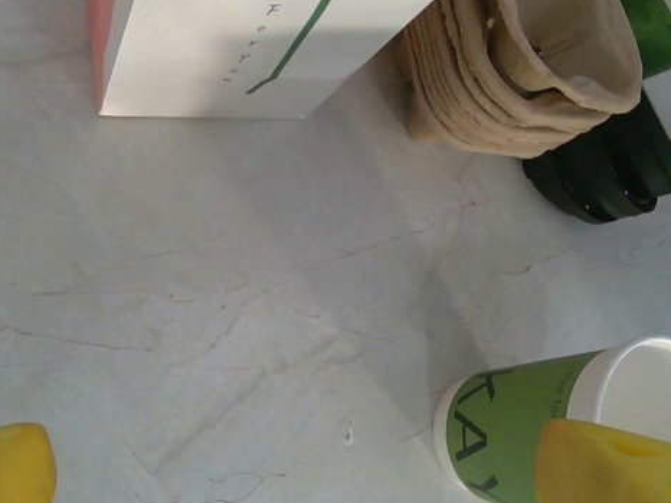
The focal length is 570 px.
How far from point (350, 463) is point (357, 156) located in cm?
16.2

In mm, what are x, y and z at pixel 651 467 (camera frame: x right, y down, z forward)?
(40, 28, 76)

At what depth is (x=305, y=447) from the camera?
0.269 metres

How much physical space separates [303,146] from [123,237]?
0.356ft

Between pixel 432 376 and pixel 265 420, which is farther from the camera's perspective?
pixel 432 376

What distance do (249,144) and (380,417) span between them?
154 mm

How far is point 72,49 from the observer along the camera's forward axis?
0.254 metres

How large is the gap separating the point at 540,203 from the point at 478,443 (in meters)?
0.179

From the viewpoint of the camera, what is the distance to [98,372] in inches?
9.11

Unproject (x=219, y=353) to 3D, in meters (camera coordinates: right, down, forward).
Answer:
(-0.053, 0.047, 0.258)

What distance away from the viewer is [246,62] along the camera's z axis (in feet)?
0.746

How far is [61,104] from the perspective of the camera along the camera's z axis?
0.247 metres

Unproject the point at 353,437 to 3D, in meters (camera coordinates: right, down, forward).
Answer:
(0.008, 0.091, 0.282)

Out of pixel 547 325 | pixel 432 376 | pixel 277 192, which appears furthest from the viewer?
pixel 547 325

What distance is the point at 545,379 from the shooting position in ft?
0.809

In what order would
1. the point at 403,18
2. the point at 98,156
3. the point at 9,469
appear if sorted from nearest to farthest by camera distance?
the point at 9,469, the point at 403,18, the point at 98,156

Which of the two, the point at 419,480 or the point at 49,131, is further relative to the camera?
the point at 419,480

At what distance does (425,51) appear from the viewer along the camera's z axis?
0.940ft

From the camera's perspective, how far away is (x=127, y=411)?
9.20 inches

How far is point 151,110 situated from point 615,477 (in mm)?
237

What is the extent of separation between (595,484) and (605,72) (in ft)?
0.907

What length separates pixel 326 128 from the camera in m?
0.314
